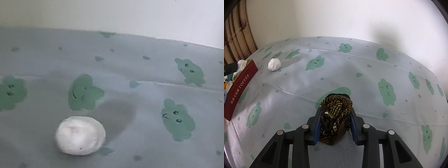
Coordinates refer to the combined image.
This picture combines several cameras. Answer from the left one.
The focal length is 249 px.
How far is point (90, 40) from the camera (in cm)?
40.2
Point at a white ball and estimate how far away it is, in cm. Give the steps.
Position in the image: (80, 135)
Edges: (55, 135), (106, 135)
Size in the image = 106 - 55 = 51 px
Real size ≈ 4.9 cm
Distance = focal length · real size / size in the image = 249 · 4.9 / 51 = 23.9 cm
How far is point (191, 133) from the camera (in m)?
0.281
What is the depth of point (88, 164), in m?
0.239
